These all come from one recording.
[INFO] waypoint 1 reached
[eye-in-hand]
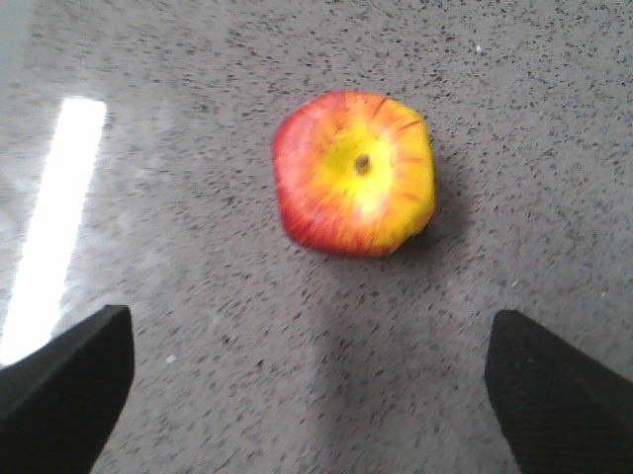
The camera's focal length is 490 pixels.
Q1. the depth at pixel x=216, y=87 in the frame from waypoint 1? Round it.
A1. 10 inches

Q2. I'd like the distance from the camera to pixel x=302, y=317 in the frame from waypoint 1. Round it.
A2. 9 inches

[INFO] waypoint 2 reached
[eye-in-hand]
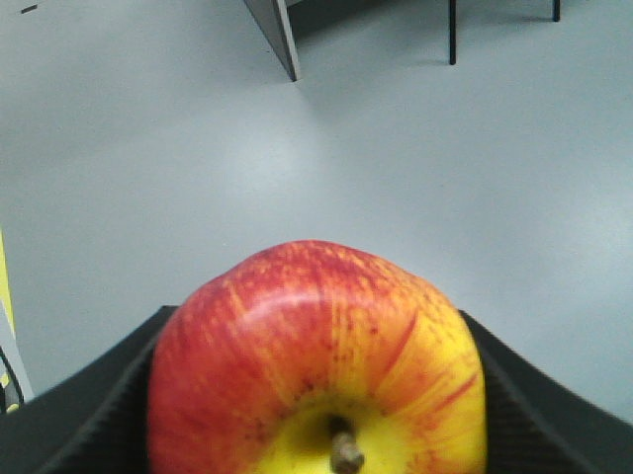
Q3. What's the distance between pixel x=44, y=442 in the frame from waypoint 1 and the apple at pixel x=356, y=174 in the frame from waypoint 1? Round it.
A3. 5 inches

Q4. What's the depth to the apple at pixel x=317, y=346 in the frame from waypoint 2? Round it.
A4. 4 inches

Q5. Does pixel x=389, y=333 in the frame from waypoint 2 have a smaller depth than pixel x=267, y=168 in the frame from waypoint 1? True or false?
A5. True

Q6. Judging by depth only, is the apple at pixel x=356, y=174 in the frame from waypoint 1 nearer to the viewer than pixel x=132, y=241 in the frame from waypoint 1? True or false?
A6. True

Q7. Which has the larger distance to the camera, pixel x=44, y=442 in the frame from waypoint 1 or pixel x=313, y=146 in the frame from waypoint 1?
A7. Pixel x=313, y=146 in the frame from waypoint 1

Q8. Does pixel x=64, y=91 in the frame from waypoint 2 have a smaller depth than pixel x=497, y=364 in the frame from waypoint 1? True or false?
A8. False

